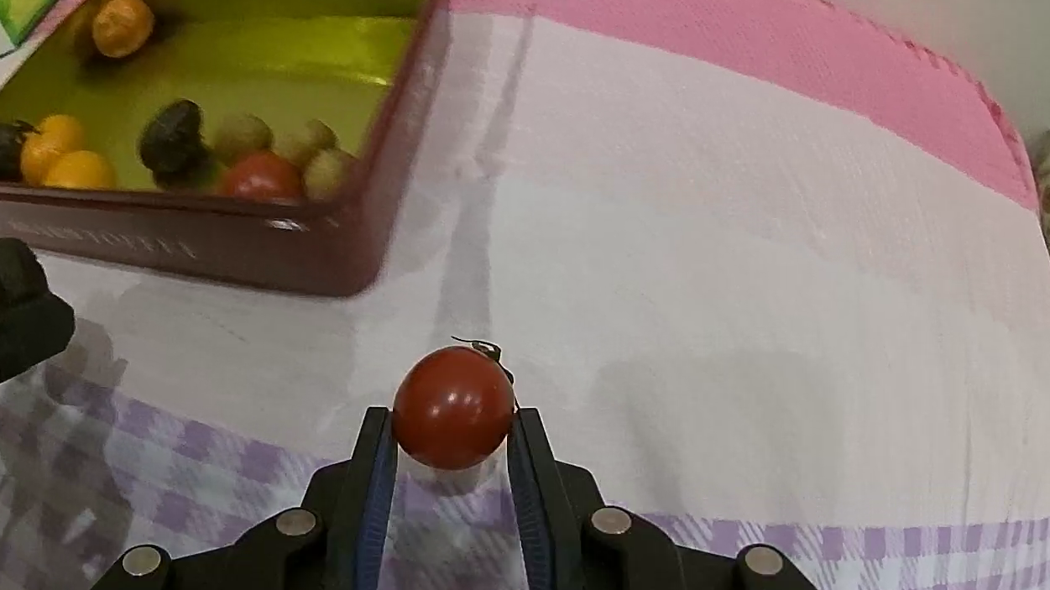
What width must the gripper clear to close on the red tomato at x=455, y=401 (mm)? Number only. 26
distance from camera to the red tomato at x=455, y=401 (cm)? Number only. 11.0
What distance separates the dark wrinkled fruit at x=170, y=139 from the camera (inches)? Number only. 7.7
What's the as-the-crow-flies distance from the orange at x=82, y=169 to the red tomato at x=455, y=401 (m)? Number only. 0.191
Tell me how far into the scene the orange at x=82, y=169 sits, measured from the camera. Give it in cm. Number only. 18.0
